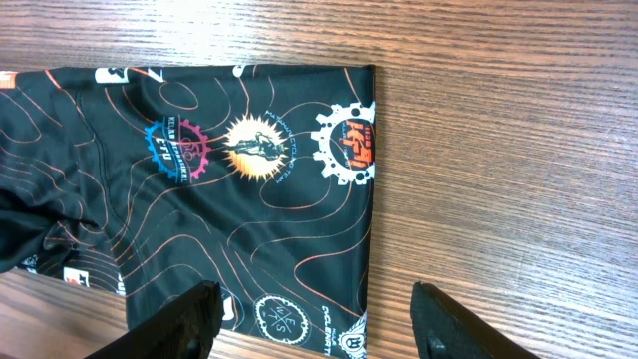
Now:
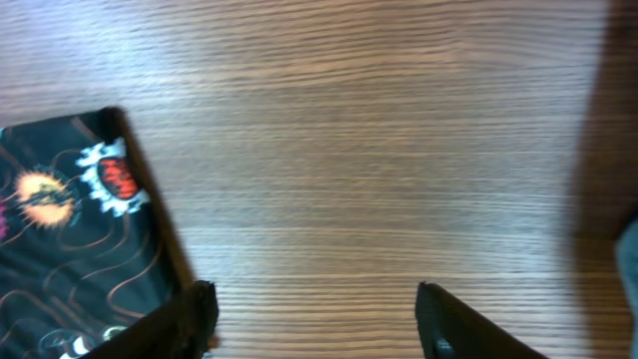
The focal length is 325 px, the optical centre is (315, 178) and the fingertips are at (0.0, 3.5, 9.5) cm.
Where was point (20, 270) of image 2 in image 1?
[204, 215]
